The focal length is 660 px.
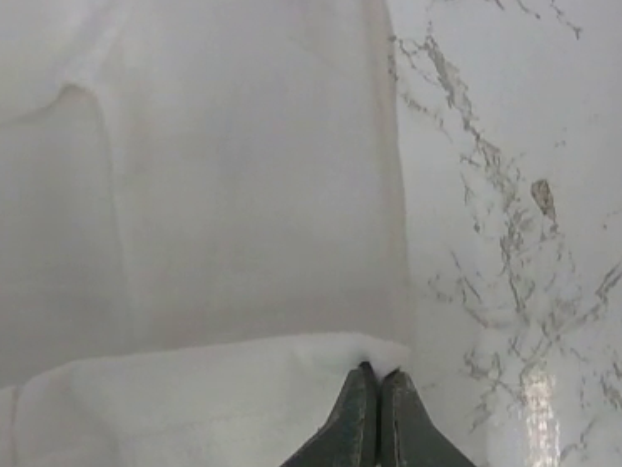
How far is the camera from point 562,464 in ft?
0.74

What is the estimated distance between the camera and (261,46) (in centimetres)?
25.7

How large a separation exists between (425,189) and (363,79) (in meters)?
0.05

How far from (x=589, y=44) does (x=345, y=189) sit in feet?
0.34

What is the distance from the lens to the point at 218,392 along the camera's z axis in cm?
25.1

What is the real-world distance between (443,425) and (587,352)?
6.0 centimetres

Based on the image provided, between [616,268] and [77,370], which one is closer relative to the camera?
[616,268]

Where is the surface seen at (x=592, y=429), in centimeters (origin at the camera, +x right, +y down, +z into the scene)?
(10.4, 7.2, 22.5)

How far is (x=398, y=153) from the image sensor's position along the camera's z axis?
0.25 meters

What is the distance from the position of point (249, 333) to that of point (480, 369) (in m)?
0.09

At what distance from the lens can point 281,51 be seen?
25.6 cm

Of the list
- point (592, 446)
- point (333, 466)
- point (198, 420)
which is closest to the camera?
point (333, 466)

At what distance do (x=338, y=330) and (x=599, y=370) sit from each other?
0.10m

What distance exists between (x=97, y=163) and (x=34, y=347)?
76 mm

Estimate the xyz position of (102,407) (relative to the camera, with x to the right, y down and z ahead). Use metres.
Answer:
(-0.080, 0.067, 0.256)

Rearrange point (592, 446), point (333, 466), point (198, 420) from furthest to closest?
1. point (198, 420)
2. point (592, 446)
3. point (333, 466)

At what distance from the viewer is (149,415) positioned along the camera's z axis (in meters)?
0.25

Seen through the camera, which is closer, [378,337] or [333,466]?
[333,466]

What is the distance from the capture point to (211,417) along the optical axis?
0.815ft

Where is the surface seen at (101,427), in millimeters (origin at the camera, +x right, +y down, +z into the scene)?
(-80, 75, 255)

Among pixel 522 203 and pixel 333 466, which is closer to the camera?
pixel 333 466

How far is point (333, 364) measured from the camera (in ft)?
0.79

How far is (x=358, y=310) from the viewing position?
24.3 cm
